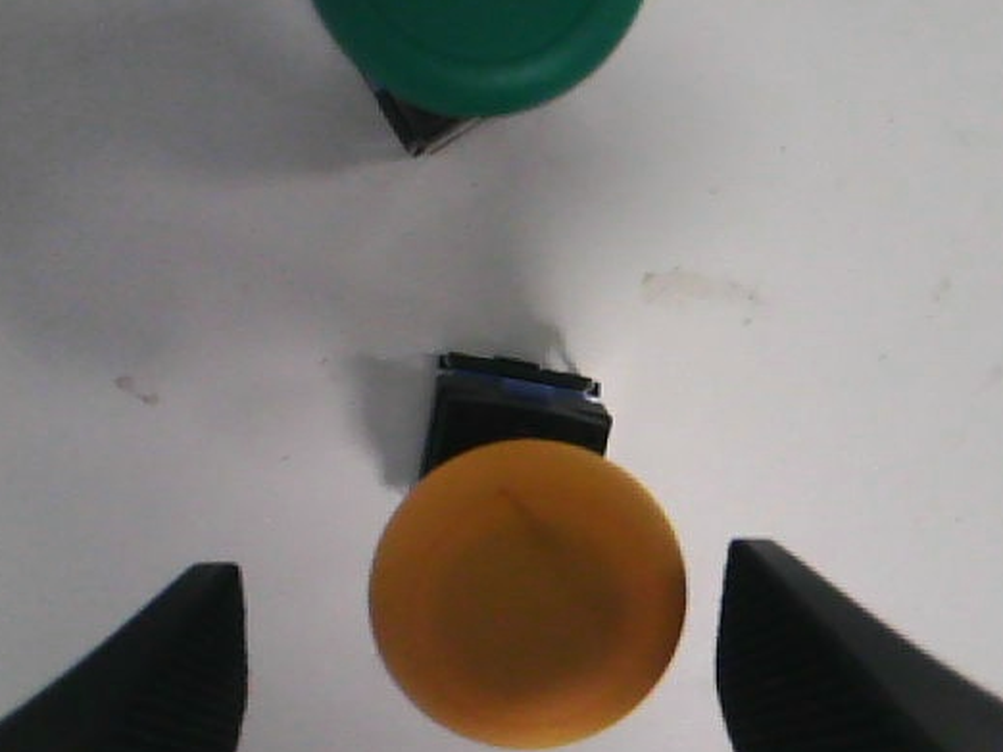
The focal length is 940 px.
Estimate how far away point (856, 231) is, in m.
0.185
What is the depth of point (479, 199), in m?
0.177
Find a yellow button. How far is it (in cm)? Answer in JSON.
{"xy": [529, 585], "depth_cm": 11.0}
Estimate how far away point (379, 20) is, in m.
0.100
